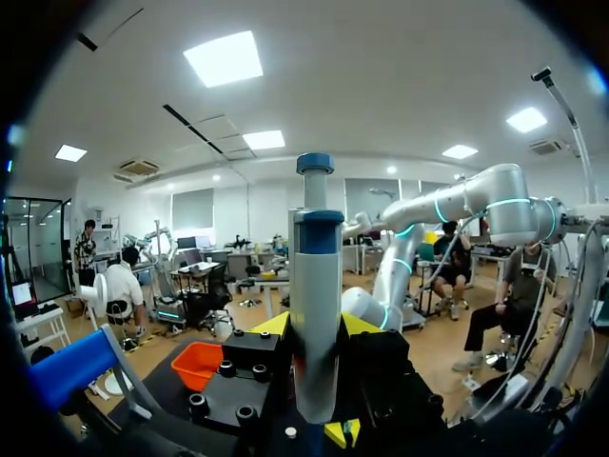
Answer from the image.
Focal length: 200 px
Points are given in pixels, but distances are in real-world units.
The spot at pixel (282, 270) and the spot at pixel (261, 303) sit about 151 cm from each other.
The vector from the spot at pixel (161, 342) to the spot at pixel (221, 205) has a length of 413 cm.
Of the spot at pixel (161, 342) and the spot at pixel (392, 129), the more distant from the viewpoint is the spot at pixel (392, 129).
